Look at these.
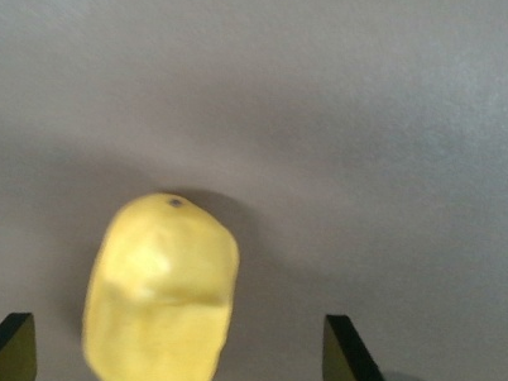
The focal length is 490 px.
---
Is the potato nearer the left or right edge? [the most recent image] left
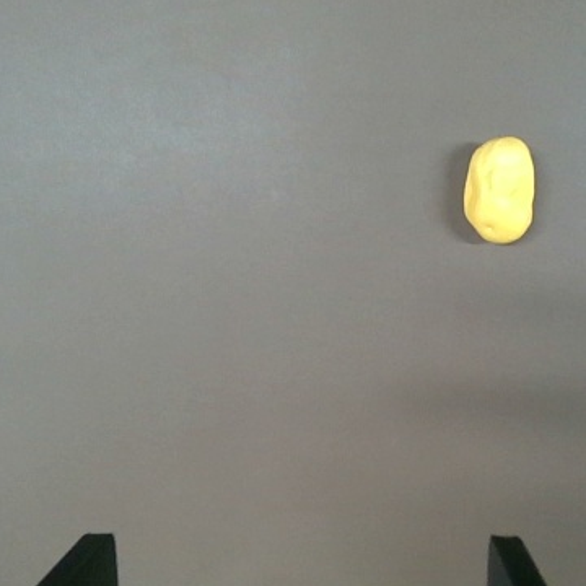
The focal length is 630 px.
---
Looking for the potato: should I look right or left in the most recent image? right
